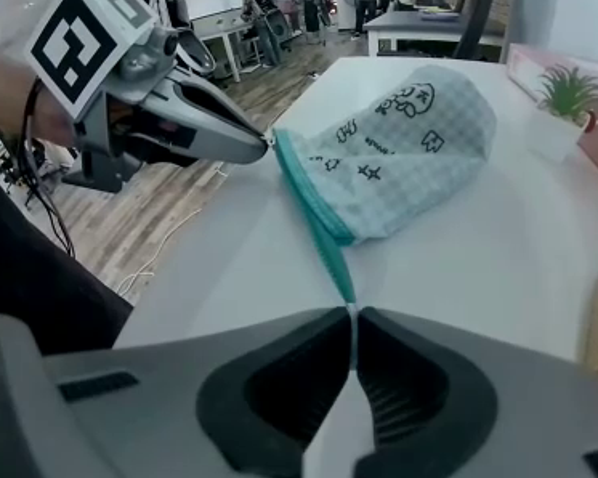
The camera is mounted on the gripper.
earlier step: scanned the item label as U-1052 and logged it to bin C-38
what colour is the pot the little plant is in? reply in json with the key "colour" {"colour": "white"}
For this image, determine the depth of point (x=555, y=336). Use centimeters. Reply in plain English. 8.5 centimetres or so.
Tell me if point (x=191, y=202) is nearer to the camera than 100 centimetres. nope
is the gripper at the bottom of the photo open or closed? it's closed, with its tips pinched together.
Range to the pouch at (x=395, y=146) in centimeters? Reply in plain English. Around 16.9 centimetres.
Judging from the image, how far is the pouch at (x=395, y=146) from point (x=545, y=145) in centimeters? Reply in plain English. Close to 15.1 centimetres.
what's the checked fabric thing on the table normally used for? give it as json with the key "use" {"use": "holding and carrying small items"}
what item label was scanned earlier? the item label scanned was U-1052.
